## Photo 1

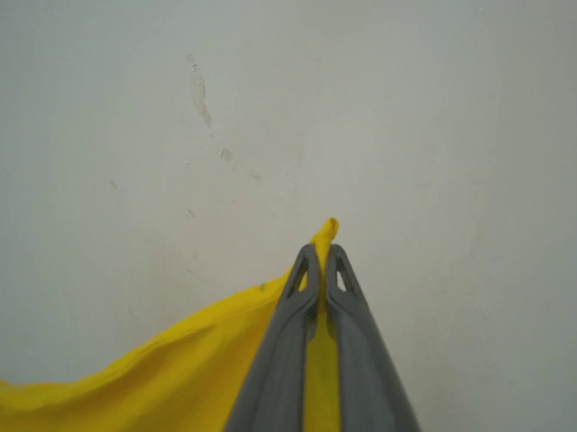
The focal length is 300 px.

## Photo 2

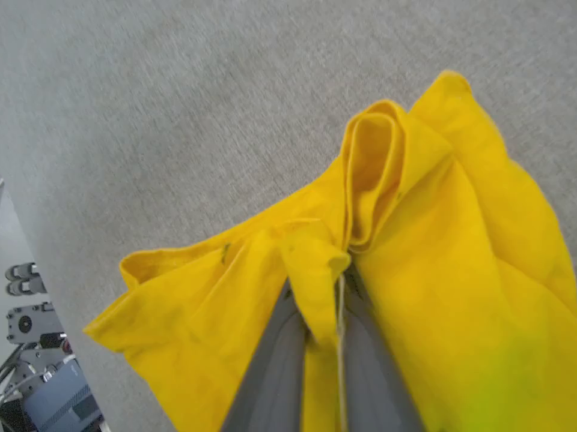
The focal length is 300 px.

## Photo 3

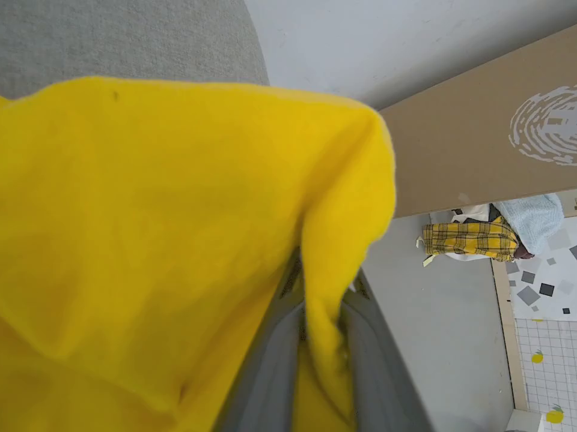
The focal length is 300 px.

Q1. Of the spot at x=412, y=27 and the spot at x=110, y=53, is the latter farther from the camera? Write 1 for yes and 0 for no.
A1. 0

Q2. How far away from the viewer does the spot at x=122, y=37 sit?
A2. 0.169 m.

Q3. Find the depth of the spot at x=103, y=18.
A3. 0.164 m.

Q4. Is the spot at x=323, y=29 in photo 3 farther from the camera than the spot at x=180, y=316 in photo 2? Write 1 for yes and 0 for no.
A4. 1

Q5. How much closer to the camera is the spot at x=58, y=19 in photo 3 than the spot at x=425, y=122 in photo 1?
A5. 0.184 m.

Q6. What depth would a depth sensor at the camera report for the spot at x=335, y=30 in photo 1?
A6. 0.337 m.

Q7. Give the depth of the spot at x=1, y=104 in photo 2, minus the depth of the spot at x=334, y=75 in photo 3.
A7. -0.318 m.

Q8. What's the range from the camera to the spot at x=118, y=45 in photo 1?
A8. 0.408 m.

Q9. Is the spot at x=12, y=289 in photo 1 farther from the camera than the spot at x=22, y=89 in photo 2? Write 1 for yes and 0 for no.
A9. 1

